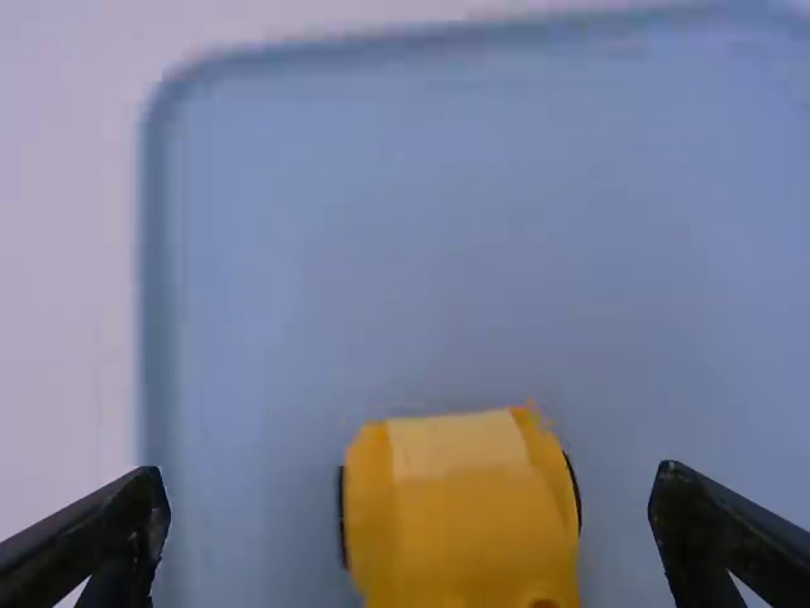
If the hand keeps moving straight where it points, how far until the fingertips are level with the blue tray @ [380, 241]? 3.4 in.
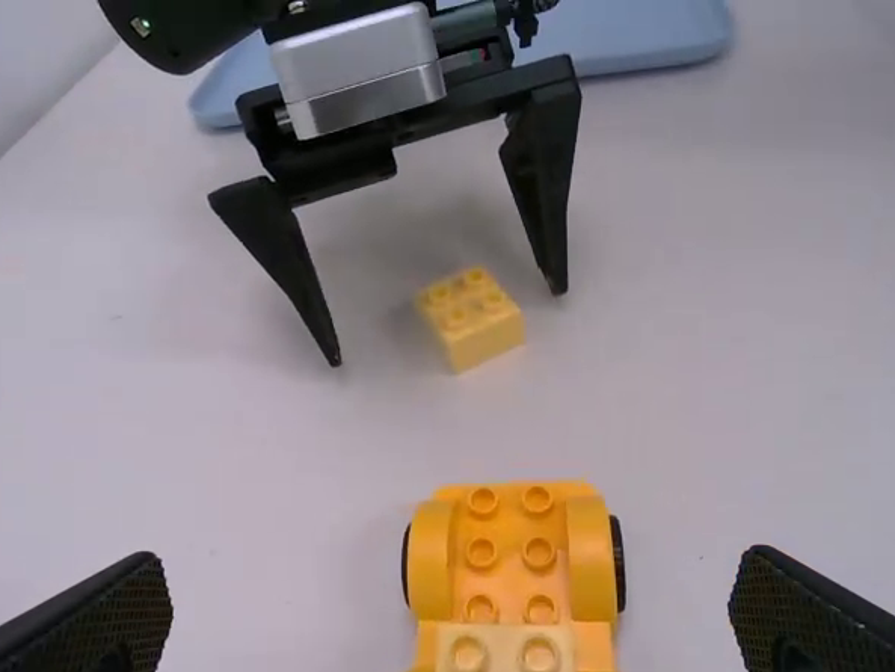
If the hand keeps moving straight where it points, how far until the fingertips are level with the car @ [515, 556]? 2.2 in.
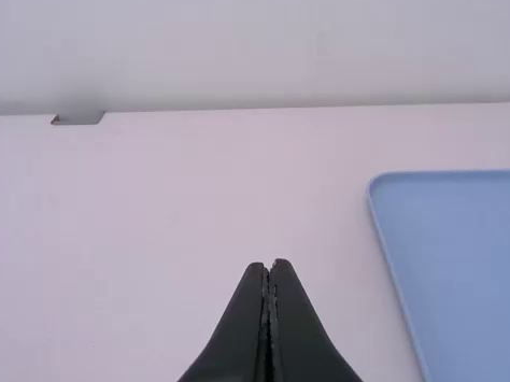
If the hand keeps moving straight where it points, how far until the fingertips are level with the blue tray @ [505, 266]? 7.3 in.
